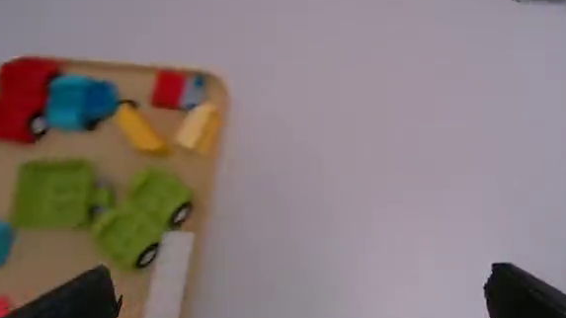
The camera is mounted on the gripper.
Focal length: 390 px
the red block near column 170, row 81 sideways distance from gripper: left 0.137 meters
the tray near column 47, row 257 L/R: left
tool tip to the tray near column 47, row 257 along axis: 0.220 meters
tool tip to the red block near column 170, row 81 along axis: 0.322 meters
